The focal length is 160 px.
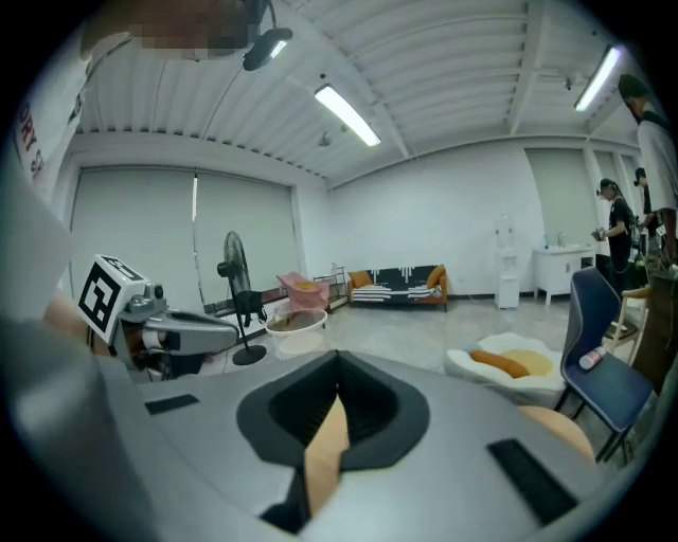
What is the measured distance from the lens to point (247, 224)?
2.323 meters

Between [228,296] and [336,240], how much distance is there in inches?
101.93

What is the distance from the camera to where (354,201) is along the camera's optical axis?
3.396 metres

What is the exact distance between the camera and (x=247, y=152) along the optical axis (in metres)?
1.994

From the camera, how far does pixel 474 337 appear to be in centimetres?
136.5

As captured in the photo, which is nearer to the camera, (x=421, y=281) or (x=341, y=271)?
(x=421, y=281)

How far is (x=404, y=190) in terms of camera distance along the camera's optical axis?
2803mm

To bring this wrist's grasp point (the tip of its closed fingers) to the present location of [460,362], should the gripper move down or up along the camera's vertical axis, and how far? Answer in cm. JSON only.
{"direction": "down", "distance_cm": 42.0}

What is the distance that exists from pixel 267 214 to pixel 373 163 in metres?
2.292

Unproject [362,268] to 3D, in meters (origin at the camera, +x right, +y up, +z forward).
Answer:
(0.467, 0.070, 3.513)

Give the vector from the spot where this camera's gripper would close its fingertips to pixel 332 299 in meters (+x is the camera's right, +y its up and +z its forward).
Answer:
(-0.195, -0.523, 3.184)

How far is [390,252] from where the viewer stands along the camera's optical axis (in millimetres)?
3142

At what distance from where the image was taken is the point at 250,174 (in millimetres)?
2191

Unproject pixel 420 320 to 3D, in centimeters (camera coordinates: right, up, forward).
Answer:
(110.1, -68.7, 206.6)

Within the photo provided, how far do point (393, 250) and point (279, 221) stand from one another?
2288mm

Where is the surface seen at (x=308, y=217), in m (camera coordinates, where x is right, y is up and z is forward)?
(-0.669, 1.098, 3.110)

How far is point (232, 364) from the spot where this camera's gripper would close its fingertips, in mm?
2077

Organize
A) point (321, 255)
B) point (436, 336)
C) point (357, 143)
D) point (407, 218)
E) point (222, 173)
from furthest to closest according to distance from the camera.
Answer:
point (321, 255) > point (407, 218) > point (357, 143) > point (222, 173) > point (436, 336)

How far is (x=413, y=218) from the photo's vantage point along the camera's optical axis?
279.6cm

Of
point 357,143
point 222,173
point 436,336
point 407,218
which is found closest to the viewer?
point 436,336

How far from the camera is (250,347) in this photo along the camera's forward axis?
1.766m

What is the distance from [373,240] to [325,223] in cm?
113.6

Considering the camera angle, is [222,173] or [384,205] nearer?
[222,173]

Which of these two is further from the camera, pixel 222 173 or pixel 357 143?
pixel 357 143

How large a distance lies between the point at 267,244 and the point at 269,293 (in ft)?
2.951

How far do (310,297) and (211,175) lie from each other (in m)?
2.449

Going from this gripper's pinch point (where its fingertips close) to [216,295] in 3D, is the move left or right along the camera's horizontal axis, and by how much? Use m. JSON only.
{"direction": "left", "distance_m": 1.779}
